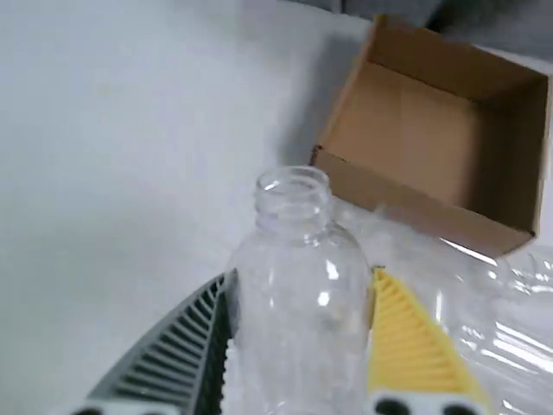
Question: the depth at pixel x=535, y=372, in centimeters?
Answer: Approximately 26.0 centimeters

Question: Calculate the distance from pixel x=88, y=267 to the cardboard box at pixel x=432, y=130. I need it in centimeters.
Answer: Approximately 30.1 centimeters

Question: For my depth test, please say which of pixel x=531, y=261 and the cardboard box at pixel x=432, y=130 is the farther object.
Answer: The cardboard box at pixel x=432, y=130

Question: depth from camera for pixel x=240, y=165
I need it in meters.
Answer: Approximately 0.320 meters

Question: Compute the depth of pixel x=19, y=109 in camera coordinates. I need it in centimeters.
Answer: Approximately 33.5 centimeters

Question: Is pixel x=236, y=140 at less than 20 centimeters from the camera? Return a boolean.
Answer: False

